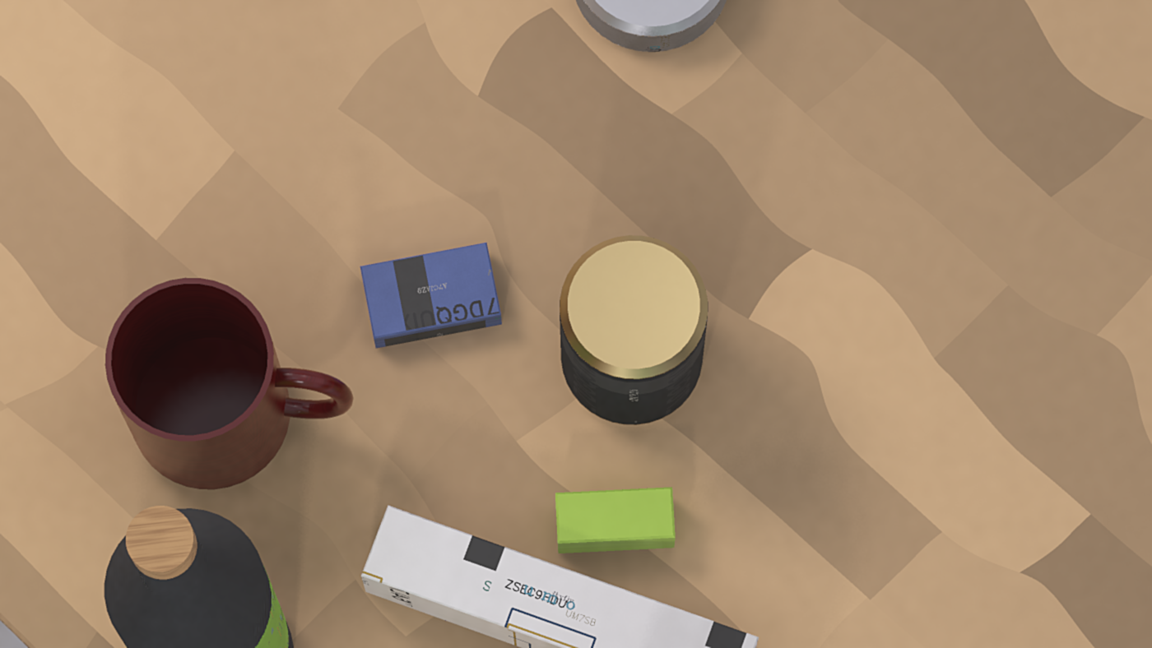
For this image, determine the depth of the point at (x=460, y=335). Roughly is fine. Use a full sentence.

The photo places the point at (x=460, y=335) at a depth of 2.1 meters.

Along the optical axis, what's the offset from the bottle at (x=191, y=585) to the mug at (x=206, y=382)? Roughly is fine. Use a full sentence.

In this image, the mug at (x=206, y=382) is behind the bottle at (x=191, y=585) by roughly 0.3 meters.

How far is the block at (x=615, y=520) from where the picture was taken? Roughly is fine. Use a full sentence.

Looking through the camera, the block at (x=615, y=520) is about 2.1 meters away.

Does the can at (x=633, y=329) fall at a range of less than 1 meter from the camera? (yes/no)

no

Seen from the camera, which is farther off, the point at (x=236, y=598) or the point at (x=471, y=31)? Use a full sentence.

Between the point at (x=236, y=598) and the point at (x=471, y=31), the greater distance from the camera belongs to the point at (x=471, y=31).

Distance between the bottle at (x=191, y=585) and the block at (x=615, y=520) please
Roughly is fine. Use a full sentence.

The distance separating the bottle at (x=191, y=585) and the block at (x=615, y=520) is roughly 0.3 meters.

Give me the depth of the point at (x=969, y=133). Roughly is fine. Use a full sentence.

The point at (x=969, y=133) sits 2.1 meters from the camera.

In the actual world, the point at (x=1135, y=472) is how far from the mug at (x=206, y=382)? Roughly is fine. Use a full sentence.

The distance from the point at (x=1135, y=472) to the mug at (x=206, y=382) is 0.5 meters.

